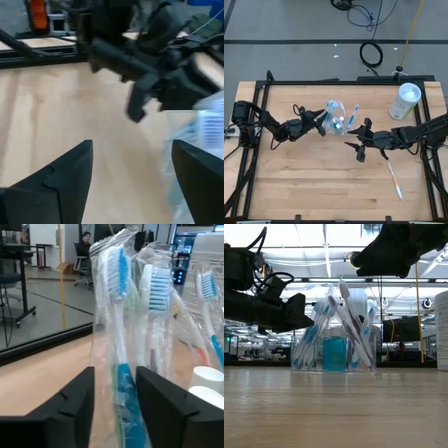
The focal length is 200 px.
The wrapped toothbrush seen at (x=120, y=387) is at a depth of 108 millimetres.
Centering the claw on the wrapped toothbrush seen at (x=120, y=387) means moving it 3 millimetres right and 6 millimetres down.
